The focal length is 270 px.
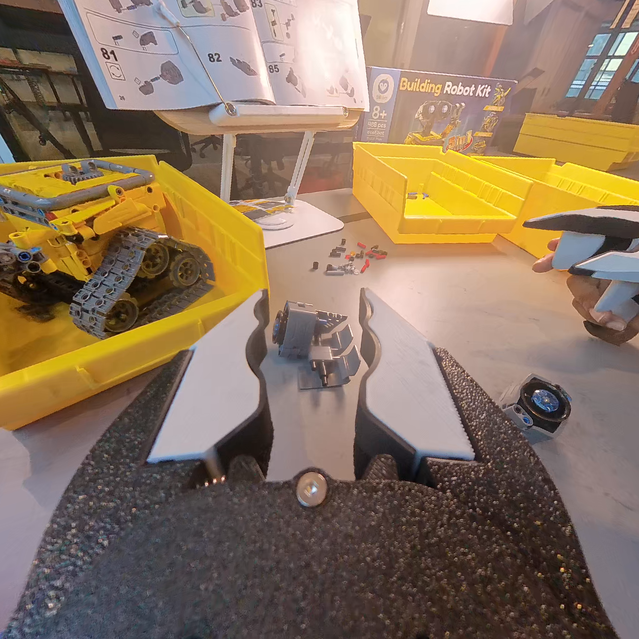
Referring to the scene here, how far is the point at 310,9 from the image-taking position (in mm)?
345

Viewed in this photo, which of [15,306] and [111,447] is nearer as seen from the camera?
[111,447]

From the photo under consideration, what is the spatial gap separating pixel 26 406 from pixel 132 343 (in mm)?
65

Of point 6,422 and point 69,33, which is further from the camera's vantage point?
point 69,33

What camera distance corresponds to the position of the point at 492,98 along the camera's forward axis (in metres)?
0.57

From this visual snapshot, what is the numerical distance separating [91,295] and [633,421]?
462mm

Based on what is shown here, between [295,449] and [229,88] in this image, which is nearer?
[295,449]

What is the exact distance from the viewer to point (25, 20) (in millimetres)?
957

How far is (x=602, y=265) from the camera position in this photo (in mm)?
198

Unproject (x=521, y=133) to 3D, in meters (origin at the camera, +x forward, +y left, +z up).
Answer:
(0.858, -0.646, 0.595)

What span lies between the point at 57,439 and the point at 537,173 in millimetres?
876

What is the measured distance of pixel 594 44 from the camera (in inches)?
51.25

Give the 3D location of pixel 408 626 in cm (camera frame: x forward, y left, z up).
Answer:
(3.7, -1.2, -4.3)

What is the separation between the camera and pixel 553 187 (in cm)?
39.7

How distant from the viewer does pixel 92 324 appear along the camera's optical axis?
0.696 ft

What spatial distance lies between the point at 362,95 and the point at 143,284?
0.43m

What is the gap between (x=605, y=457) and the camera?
20.0 cm

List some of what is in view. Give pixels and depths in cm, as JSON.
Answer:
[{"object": "grey table", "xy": [449, 328], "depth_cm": 29.8}, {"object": "kit box", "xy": [439, 104], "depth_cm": 57.1}, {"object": "white stand", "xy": [286, 116], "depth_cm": 33.3}, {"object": "yellow bin", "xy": [214, 311], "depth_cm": 21.6}, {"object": "yellow tracked model", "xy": [104, 249], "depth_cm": 22.9}, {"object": "blue lens", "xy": [542, 404], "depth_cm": 19.4}]
